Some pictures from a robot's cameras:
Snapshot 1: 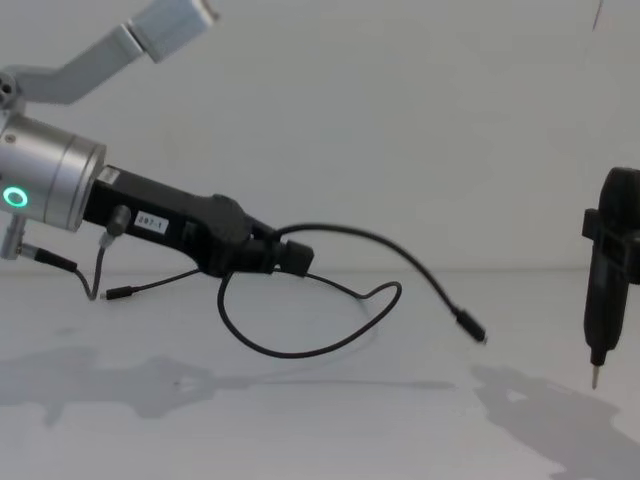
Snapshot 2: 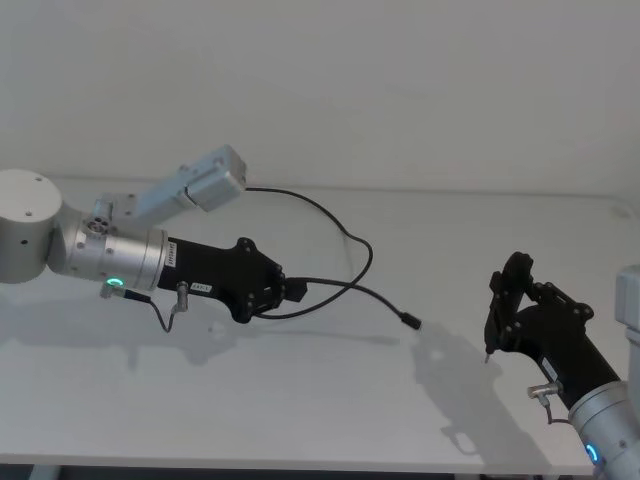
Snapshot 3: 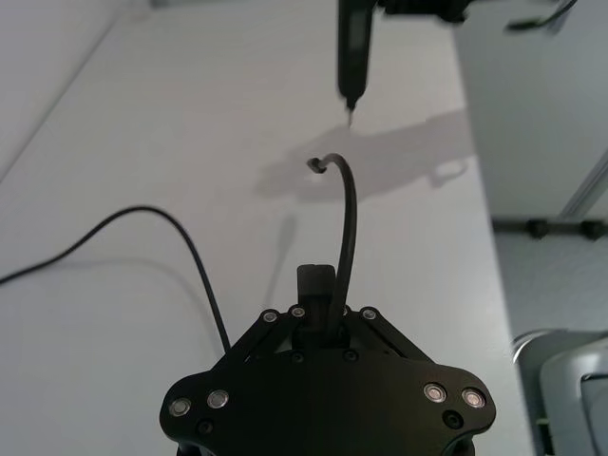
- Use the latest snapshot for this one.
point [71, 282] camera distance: 29.5 centimeters.
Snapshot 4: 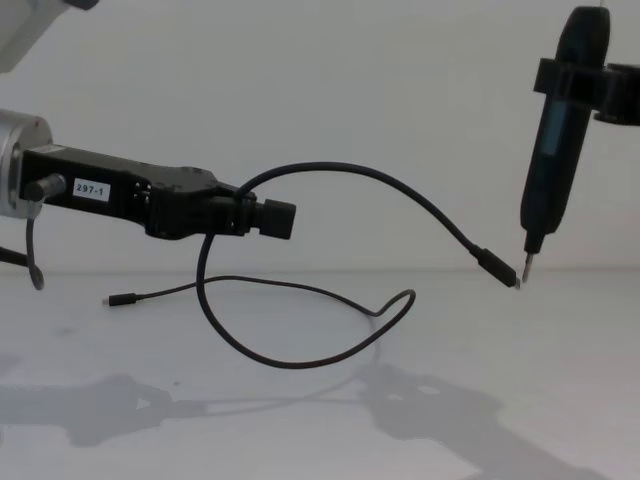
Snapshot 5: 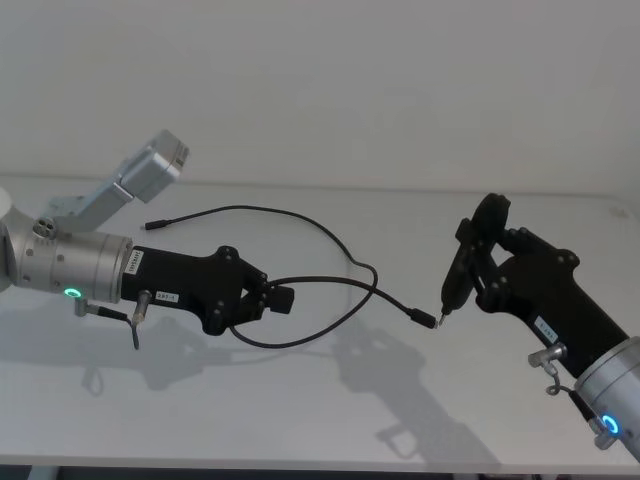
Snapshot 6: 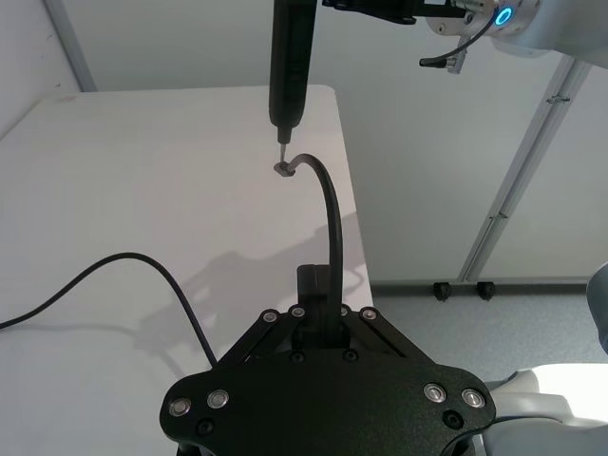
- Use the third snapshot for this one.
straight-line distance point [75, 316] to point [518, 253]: 118.7 centimeters.
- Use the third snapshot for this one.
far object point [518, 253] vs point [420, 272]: Point [518, 253].
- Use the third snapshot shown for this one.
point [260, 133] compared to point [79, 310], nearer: Point [79, 310].
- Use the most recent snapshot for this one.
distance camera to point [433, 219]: 104.6 centimeters.
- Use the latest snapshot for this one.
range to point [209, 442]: 9.3 centimeters.
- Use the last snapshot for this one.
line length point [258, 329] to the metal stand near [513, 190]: 101.0 centimeters.
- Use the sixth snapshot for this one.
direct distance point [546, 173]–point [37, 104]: 112.4 centimeters.
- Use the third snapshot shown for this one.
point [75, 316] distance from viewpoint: 27.8 centimeters.
